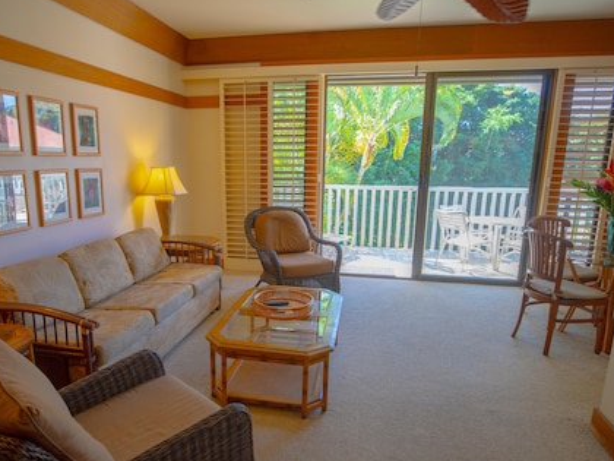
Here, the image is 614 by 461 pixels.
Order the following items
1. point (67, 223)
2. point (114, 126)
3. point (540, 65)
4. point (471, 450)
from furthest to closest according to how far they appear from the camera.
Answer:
point (540, 65)
point (114, 126)
point (67, 223)
point (471, 450)

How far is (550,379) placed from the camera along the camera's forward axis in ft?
9.86

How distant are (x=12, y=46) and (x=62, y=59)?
1.55ft

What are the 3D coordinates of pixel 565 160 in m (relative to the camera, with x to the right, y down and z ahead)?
(2.63, -0.70, 4.77)

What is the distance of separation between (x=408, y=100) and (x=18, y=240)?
16.1ft

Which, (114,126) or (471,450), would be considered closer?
(471,450)

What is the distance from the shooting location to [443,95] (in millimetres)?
5446

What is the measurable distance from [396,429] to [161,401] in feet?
4.29

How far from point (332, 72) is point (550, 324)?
3.22 metres

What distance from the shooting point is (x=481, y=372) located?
306 centimetres

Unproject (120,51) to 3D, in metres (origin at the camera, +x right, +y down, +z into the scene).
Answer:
(-1.65, -1.56, 3.87)

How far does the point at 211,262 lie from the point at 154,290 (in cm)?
96

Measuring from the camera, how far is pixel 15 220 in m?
2.72

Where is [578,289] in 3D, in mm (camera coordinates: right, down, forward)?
(2019, 449, 3430)

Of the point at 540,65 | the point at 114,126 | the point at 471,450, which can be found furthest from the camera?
the point at 540,65

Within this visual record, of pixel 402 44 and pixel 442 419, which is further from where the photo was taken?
pixel 402 44

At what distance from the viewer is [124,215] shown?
4.06 meters

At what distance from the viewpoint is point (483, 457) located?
2.16 meters

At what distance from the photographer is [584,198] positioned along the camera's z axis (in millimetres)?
4812

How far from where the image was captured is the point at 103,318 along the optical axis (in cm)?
266

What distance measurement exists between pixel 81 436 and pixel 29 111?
2462mm

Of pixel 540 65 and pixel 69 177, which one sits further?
pixel 540 65

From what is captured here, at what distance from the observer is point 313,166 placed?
5130mm
